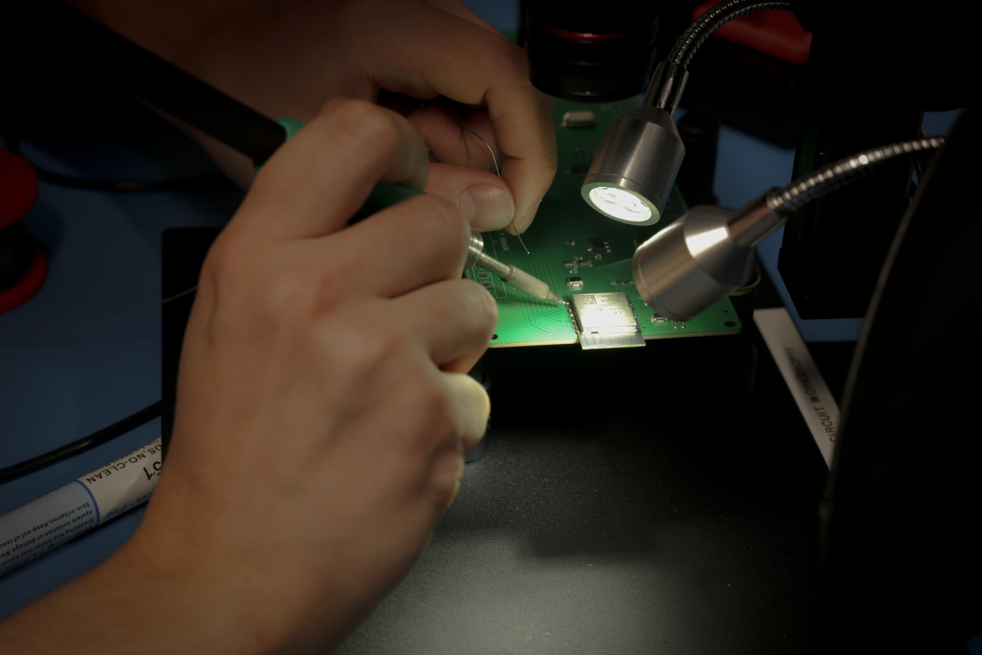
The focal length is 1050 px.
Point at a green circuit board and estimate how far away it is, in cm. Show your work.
Position in the image: (581, 252)
Edge pixels: (556, 101), (578, 339)
Size in pixels = √((578 - 556)² + (339 - 101)²) = 239 px
Actual size ≈ 8.1 cm
Depth = focal length × actual size / size in pixels = 1050 × 8.1 / 239 = 35.6 cm
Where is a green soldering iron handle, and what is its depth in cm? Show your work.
Position in the image: (376, 194)
Edge pixels: (278, 122), (398, 202)
Size in pixels = √((398 - 278)² + (202 - 122)²) = 144 px
Actual size ≈ 3.8 cm
Depth = focal length × actual size / size in pixels = 1050 × 3.8 / 144 = 27.7 cm
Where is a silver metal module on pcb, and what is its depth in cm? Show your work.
Position in the image: (605, 320)
Edge pixels: (569, 304), (643, 338)
Size in pixels = √((643 - 569)² + (338 - 304)²) = 81 px
Actual size ≈ 2.5 cm
Depth = focal length × actual size / size in pixels = 1050 × 2.5 / 81 = 32.4 cm
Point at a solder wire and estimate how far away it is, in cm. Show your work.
Position in the image: (499, 175)
Edge pixels: (459, 116), (528, 253)
Size in pixels = √((528 - 459)² + (253 - 116)²) = 153 px
Actual size ≈ 5.4 cm
Depth = focal length × actual size / size in pixels = 1050 × 5.4 / 153 = 37.1 cm
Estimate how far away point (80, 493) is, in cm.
30.7
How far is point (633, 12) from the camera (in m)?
0.245
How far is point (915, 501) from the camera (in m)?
0.215
